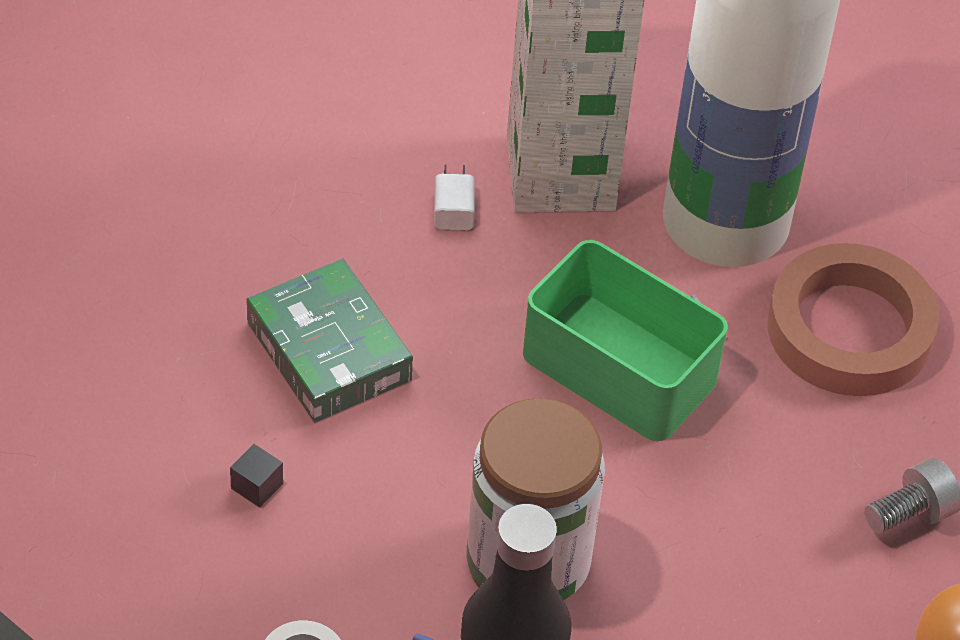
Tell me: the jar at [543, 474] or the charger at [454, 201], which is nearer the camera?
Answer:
jar
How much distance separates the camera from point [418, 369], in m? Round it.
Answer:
1.7
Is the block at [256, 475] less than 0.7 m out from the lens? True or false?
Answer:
False.
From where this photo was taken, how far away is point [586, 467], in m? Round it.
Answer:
1.5
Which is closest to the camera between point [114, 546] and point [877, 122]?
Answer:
point [114, 546]
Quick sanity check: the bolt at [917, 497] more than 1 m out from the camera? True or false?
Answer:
True.
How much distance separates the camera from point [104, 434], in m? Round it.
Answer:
1.7
